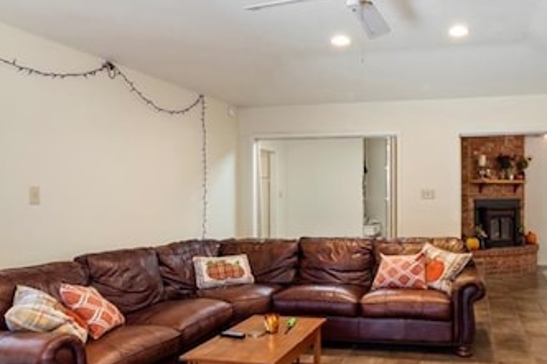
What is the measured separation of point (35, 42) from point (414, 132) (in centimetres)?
396

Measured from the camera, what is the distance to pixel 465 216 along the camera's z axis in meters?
7.42

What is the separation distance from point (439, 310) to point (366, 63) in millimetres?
2511

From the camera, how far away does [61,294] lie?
128 inches

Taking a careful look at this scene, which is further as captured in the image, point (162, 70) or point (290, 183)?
point (290, 183)

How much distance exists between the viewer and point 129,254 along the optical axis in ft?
13.4

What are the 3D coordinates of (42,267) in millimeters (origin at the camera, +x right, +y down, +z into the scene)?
(-1470, 579, 3447)

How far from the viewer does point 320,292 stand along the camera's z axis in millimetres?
4096

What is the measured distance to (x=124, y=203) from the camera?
181 inches

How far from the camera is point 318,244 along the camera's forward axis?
15.8 feet

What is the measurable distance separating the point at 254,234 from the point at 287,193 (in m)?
1.94

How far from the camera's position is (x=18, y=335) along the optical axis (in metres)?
2.68

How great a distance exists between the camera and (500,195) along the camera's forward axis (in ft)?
24.2

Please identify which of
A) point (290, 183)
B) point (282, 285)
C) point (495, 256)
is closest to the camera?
point (282, 285)

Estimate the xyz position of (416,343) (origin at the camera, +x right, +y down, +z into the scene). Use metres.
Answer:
(1.19, 1.35, 3.67)

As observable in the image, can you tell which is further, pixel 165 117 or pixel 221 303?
pixel 165 117

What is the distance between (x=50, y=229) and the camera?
12.8 feet

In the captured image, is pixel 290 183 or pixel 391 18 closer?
pixel 391 18

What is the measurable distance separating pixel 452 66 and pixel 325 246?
222 cm

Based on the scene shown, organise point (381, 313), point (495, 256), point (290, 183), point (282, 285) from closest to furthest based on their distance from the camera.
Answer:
point (381, 313) < point (282, 285) < point (495, 256) < point (290, 183)

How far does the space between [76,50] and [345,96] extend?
2882 mm

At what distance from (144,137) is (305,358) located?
104 inches

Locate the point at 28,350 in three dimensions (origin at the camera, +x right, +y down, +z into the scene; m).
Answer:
(-1.14, 0.82, 2.52)
